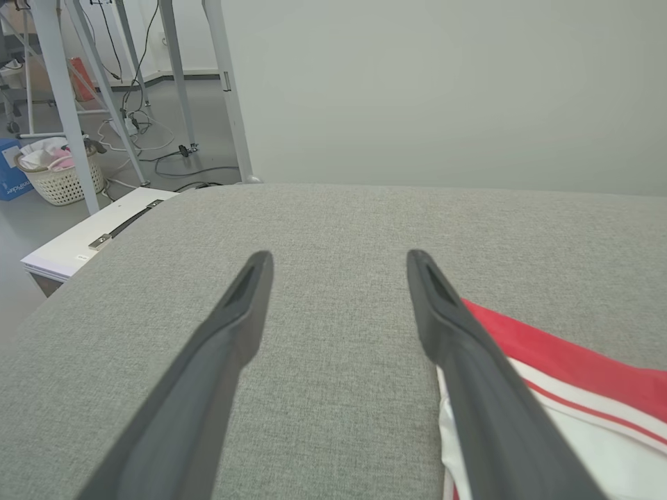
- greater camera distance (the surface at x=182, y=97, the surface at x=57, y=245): The surface at x=182, y=97
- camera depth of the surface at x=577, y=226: 0.33 meters
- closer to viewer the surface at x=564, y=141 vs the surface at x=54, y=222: The surface at x=564, y=141
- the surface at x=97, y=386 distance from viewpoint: 0.23 meters
